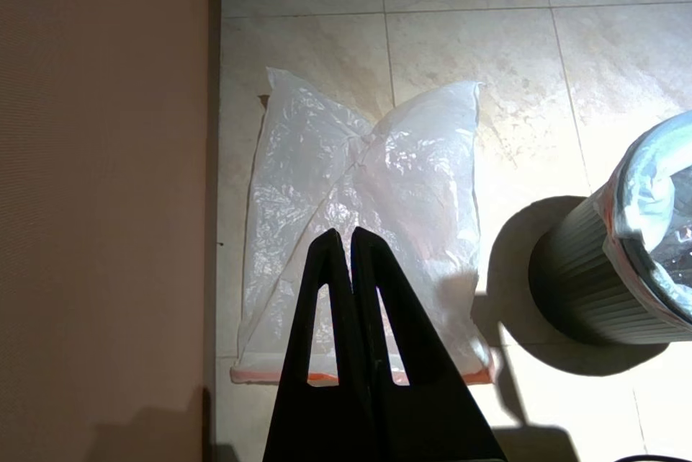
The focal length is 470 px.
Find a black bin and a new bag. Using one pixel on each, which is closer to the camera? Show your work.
Black bin: pixel (579, 295), depth ≈ 60.0 cm
New bag: pixel (362, 188), depth ≈ 67.0 cm
Compare the depths: 60.0 < 67.0
Closer to the camera: black bin
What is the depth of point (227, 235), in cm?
77.7
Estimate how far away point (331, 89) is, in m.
0.87
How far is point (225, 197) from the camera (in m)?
0.80
